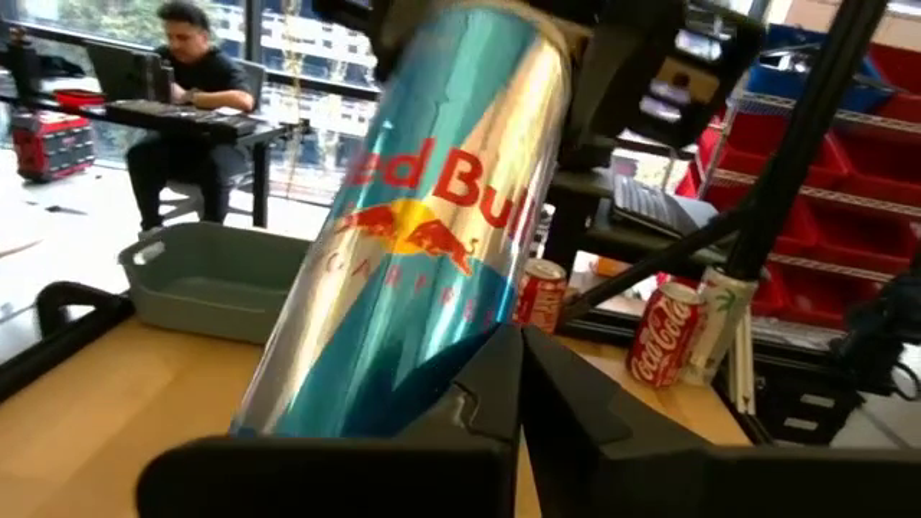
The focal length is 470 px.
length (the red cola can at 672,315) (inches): 5.0
